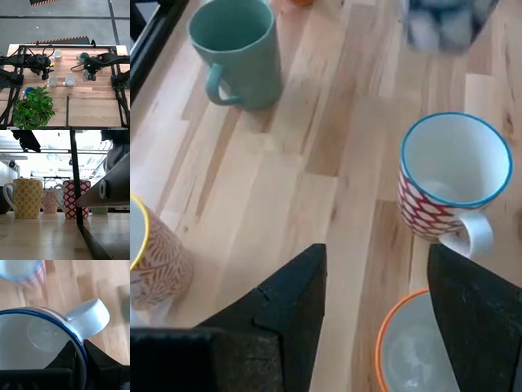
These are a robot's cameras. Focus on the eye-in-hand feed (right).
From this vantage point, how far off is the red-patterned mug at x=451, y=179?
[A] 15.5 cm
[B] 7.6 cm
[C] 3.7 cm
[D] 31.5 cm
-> [D] 31.5 cm
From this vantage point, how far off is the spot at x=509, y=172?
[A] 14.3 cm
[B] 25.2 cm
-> [B] 25.2 cm
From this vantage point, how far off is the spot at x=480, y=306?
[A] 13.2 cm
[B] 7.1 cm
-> [B] 7.1 cm
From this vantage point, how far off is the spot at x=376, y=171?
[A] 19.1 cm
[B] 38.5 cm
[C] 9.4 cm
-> [B] 38.5 cm
